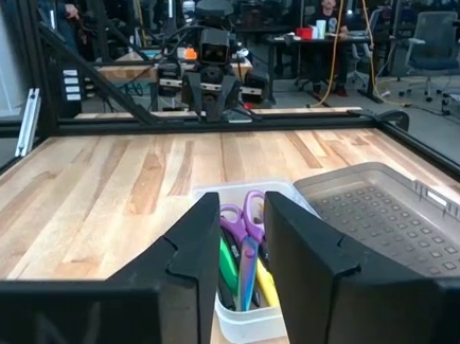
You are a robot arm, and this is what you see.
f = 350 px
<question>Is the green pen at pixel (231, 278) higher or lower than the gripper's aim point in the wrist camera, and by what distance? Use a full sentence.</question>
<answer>Relative to where the jaws point in the wrist view, the green pen at pixel (231, 278) is 0.180 meters down.</answer>
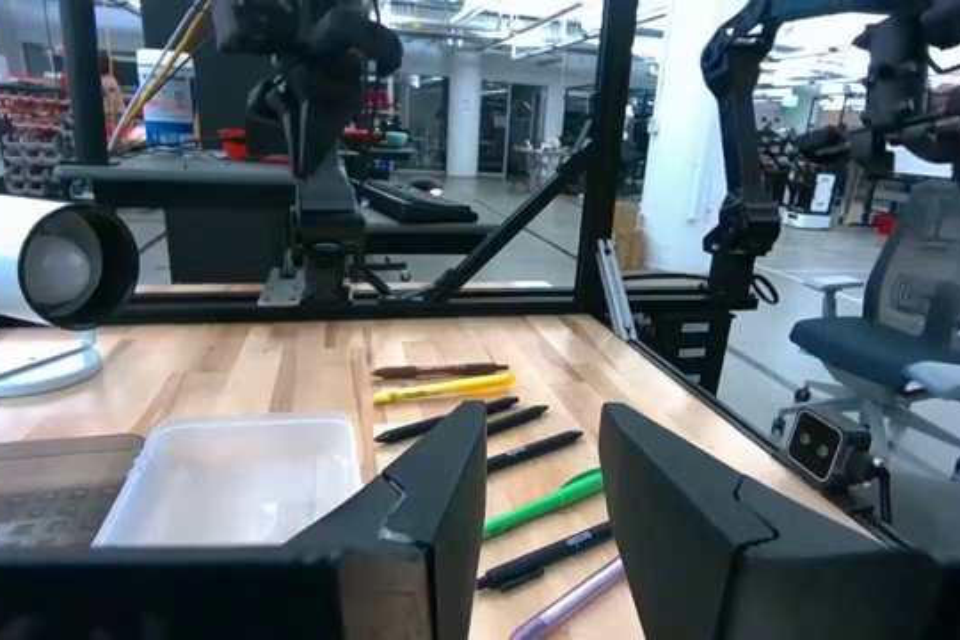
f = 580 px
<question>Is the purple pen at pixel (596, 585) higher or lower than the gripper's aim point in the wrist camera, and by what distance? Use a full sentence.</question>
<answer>Relative to where the jaws point in the wrist view, the purple pen at pixel (596, 585) is 0.201 meters down.</answer>
